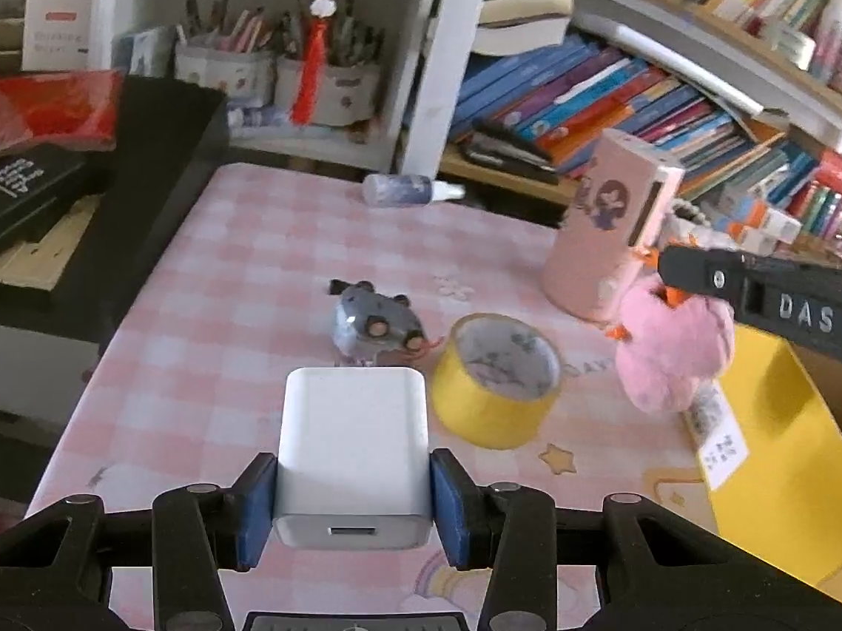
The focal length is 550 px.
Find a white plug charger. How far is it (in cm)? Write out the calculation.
Location: (354, 448)
Edges: (278, 458), (428, 458)
Span in pixels = 428 − 278 = 150 px
Actual span ≈ 3.8 cm
Depth = focal length × actual span / span in pixels = 550 × 3.8 / 150 = 13.9 cm
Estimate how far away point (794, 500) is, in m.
0.242
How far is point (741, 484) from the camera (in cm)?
29.8
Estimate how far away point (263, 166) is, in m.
0.594
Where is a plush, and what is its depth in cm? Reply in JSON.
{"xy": [670, 348], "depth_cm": 21.2}
